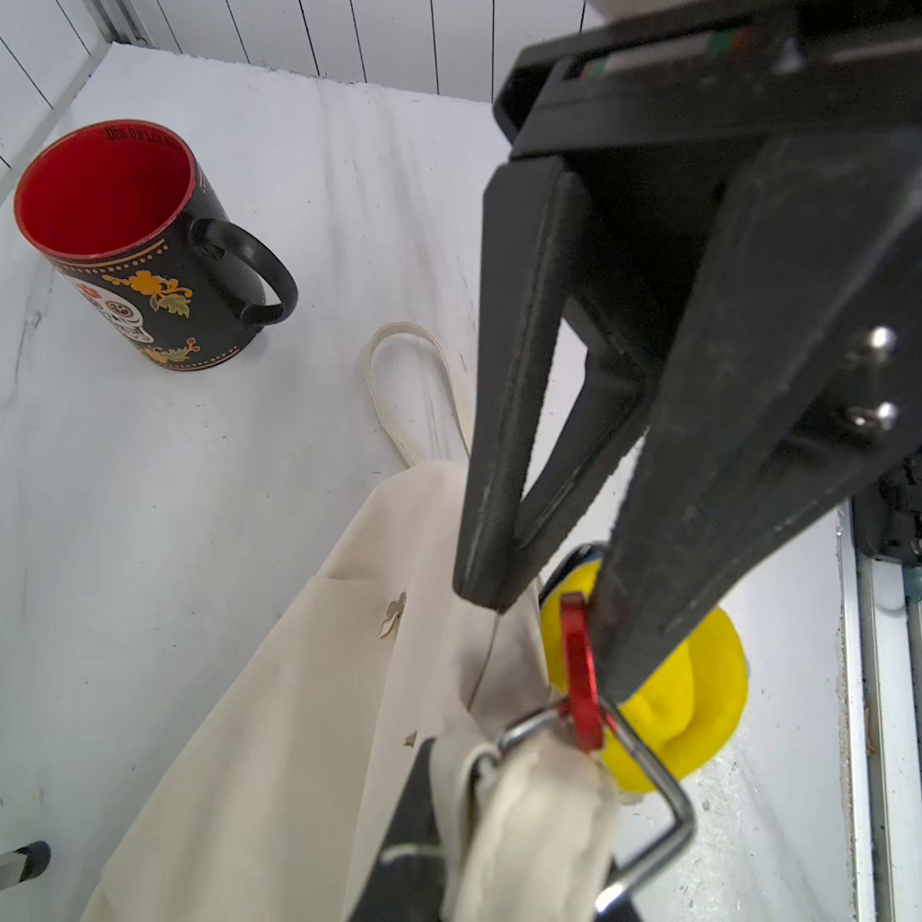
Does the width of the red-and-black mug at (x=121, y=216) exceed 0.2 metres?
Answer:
No
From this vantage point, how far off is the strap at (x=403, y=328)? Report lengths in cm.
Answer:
Around 38.6 centimetres
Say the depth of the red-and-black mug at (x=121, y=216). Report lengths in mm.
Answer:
Around 341 millimetres
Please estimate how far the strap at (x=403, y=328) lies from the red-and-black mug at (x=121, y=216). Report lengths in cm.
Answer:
Around 19.5 centimetres
